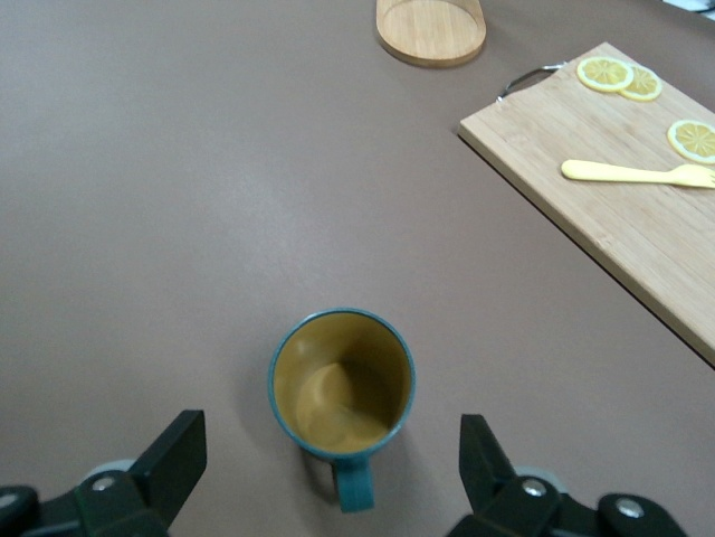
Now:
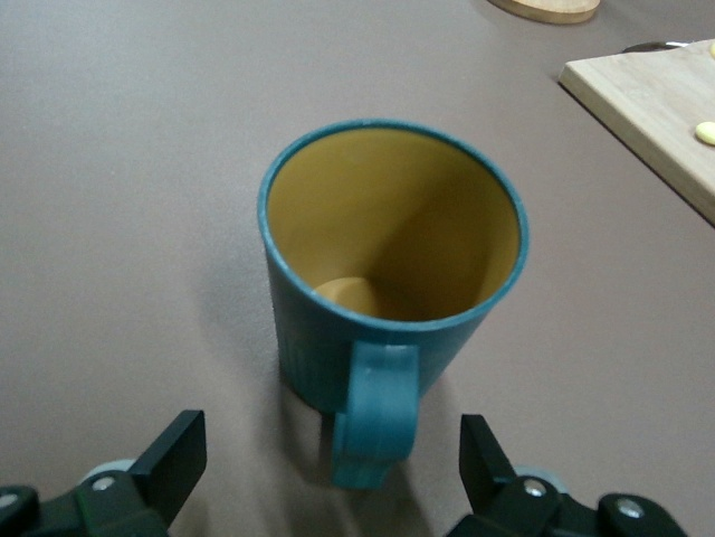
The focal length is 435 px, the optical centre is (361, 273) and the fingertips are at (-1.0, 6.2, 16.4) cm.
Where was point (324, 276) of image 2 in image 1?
[310, 373]
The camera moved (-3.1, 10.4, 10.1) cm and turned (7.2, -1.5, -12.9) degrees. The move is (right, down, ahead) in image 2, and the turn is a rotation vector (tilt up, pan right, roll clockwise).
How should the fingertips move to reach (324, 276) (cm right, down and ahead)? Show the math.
Same point in image 1: (310, 373)
Lens distortion: small
Corrected for the turn = (310, 373) rotated by (-7.2, 1.5, 12.9) degrees = (292, 418)
Disparity in y = 418 - 276 = 142 px
Pixels from centre = 418 - 273 = 145 px
Depth = (focal length * move down - pixels from centre * move ahead) / disparity = (435 * 10.4 - 145 * 10.1) / 142 = (4524 - 1464.5) / 142 = 3059.5 / 142 = 21.5 cm
Right of the camera = (x - centre x) * depth / focal length = (324 - 361) * 21.5 / 435 = -1.8 cm
Down from the camera = (y - centre y) * depth / focal length = (276 - 273) * 21.5 / 435 = 0.1 cm
Offset = (right, down, depth) - fingertips = (-1.8, 0.1, 21.5) - (-1.0, 6.2, 16.4) = (-0.8, -6.1, 5.1) cm
Between the fingers? no
